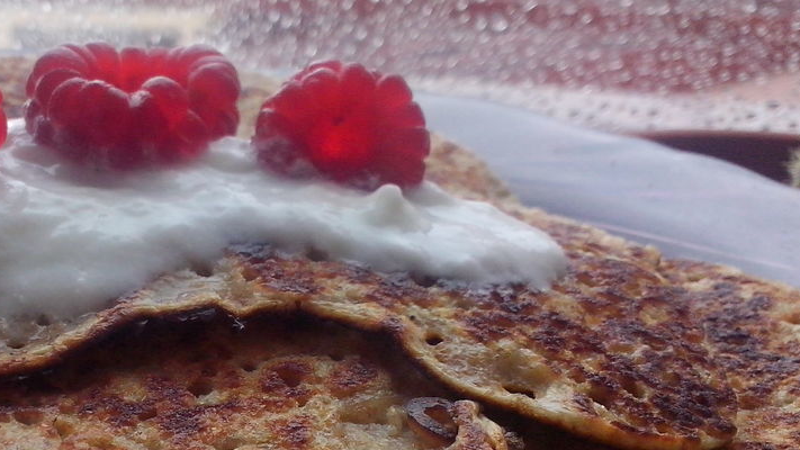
At full length, the raspberry seen at (132,104) measures close to 0.8in.
The straight-line distance between the raspberry seen at (132,104) and the white cream topping seen at (64,231) is 0.7in.
